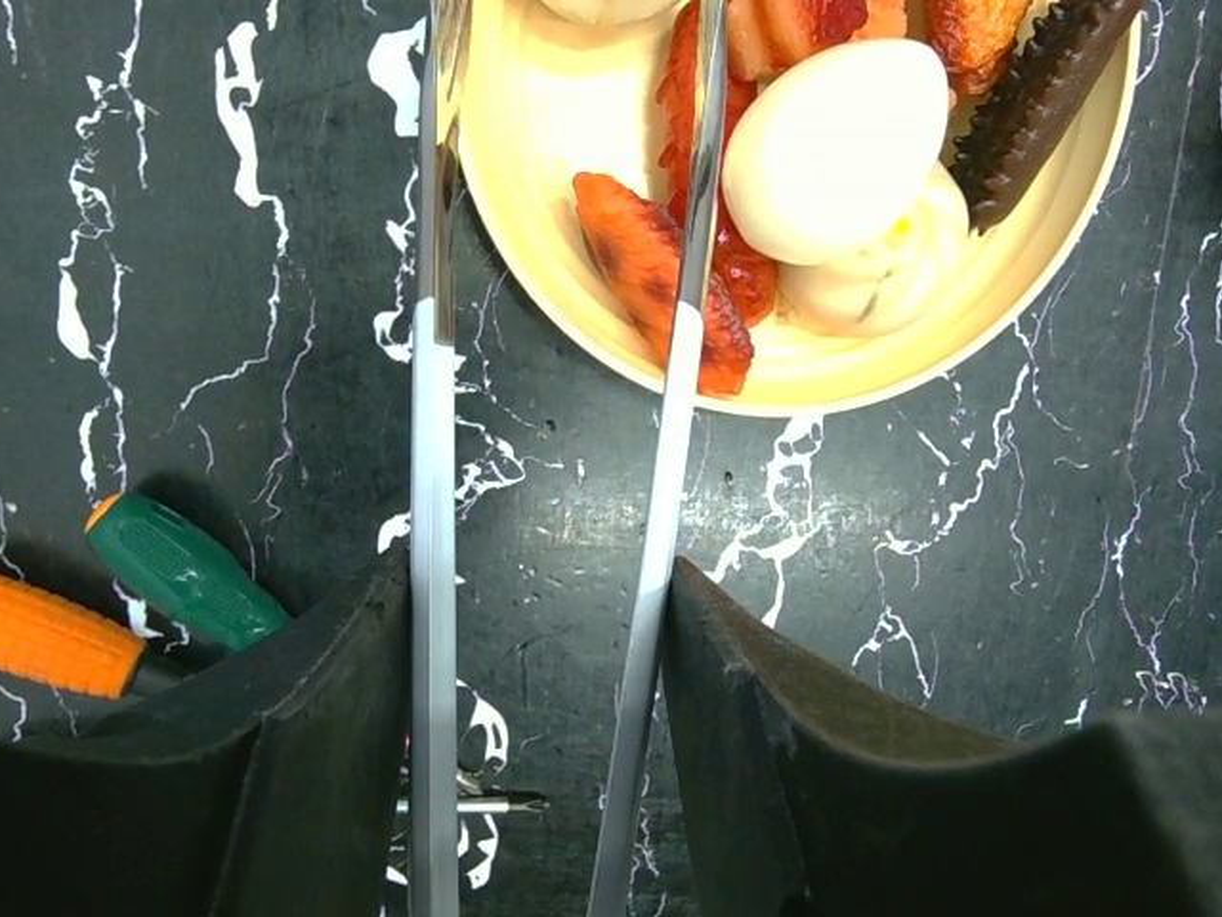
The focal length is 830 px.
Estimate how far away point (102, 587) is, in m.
0.276
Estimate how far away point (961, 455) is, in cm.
28.8
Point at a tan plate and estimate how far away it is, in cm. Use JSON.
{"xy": [556, 119], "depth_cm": 24.9}
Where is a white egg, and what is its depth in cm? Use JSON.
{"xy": [842, 125], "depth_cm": 19.6}
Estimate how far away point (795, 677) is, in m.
0.088
